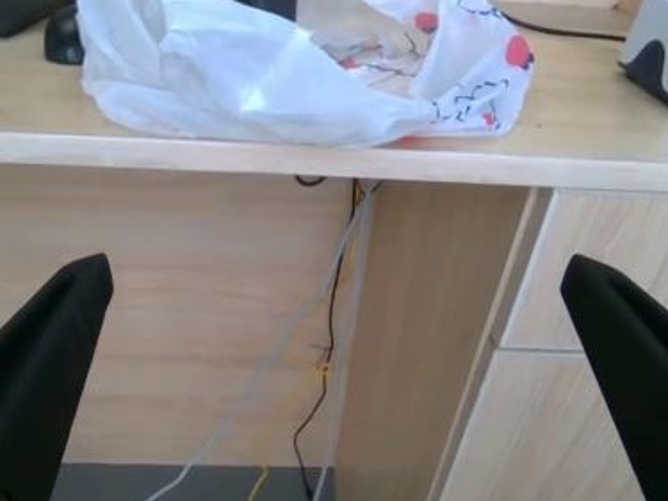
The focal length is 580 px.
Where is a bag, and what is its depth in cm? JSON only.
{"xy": [211, 70], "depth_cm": 23.7}
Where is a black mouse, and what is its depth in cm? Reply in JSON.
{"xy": [63, 38], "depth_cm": 42.3}
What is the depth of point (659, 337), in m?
0.106
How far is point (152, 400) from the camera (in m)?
1.113
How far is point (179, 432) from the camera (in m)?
1.168
